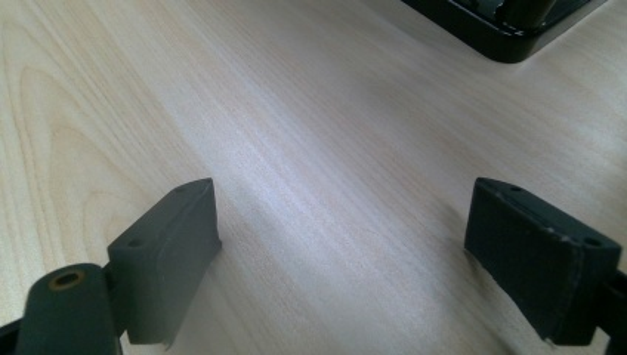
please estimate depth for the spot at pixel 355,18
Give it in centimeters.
Depth: 15.5 centimeters.
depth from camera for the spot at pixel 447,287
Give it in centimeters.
The camera is 9.5 centimeters from the spot at pixel 447,287.
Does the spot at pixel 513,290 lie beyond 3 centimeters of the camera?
Yes.
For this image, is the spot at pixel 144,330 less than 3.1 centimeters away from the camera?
No.
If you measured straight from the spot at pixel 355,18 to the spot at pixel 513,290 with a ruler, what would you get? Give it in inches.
My estimate is 5.3 inches.
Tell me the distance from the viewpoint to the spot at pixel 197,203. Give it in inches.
I'd estimate 3.1 inches.
